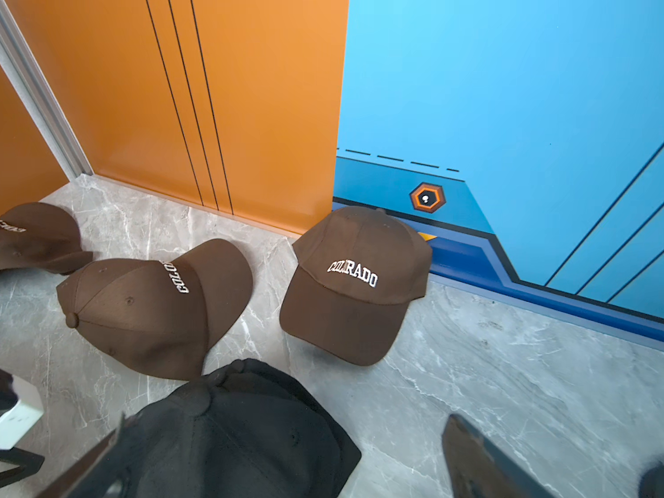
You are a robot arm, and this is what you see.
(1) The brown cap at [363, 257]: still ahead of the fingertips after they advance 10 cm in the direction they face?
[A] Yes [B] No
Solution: A
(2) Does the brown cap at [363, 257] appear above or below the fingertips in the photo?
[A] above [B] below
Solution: A
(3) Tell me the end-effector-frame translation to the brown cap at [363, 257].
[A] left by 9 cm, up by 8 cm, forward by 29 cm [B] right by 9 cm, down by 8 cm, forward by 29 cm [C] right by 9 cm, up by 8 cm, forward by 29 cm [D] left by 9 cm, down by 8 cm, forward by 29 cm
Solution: B
